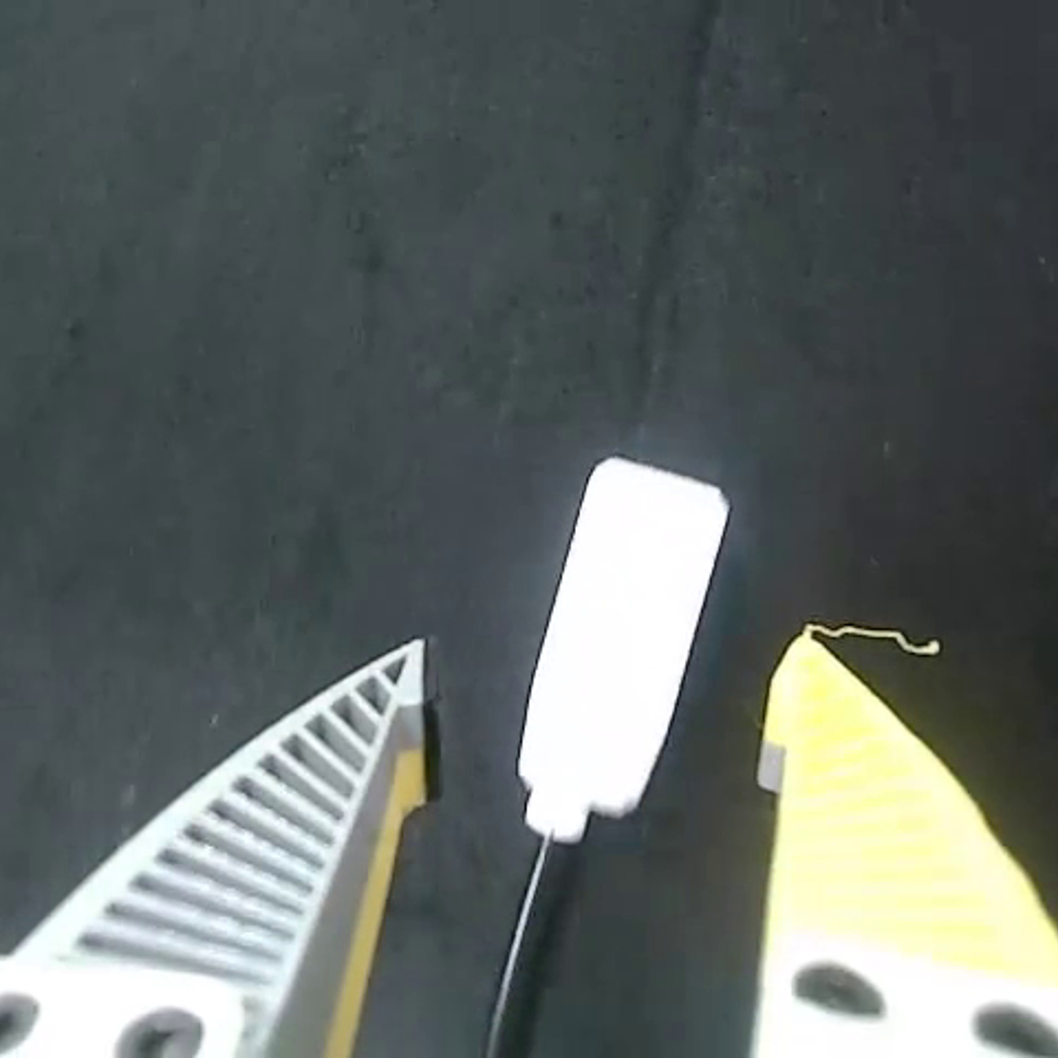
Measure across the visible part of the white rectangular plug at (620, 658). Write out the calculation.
Real size ≈ 2.1 cm
Opposite edges: (545, 637), (683, 676)
Apparent size = √((683 - 545)² + (676 - 637)²) = 143 px
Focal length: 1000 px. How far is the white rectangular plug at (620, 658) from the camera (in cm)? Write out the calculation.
Distance = focal length · real size / apparent size = 1000 · 2.1 / 143 = 14.7 cm
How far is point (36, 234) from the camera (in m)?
0.198
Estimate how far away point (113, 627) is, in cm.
19.0
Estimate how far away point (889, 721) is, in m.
0.120
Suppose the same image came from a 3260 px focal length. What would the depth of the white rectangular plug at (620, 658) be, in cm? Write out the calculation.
Distance = focal length · real size / apparent size = 3260 · 2.1 / 143 = 47.9 cm
